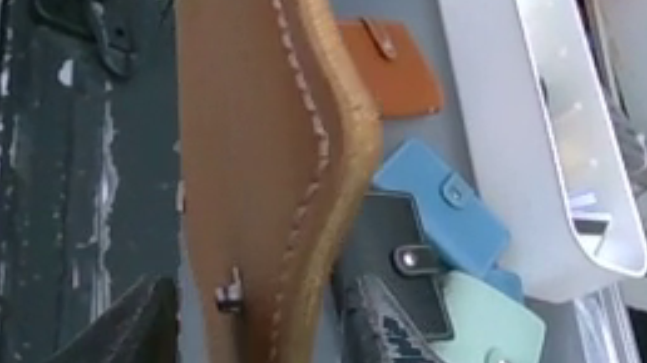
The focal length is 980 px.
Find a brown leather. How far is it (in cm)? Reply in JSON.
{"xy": [389, 61], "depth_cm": 74.0}
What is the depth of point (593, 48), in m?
3.15
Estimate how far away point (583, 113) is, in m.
0.83
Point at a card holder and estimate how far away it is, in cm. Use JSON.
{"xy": [467, 231], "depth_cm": 69.3}
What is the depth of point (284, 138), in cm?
10.8
